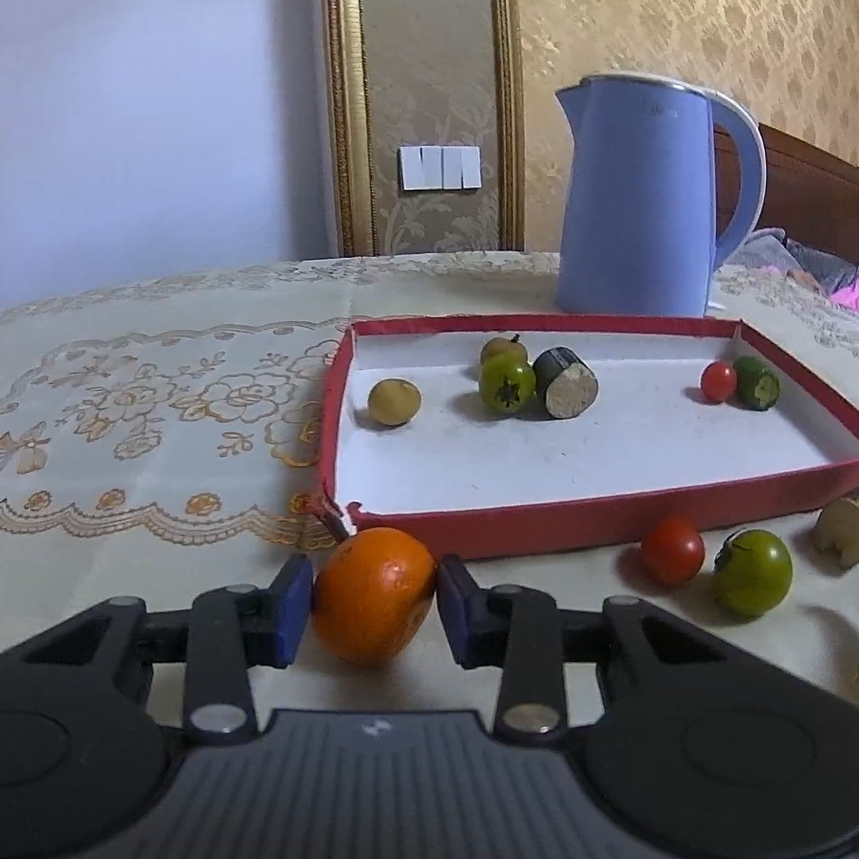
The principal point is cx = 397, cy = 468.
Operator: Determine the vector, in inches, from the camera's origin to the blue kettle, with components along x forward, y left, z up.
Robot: 15.3, -8.8, 6.2
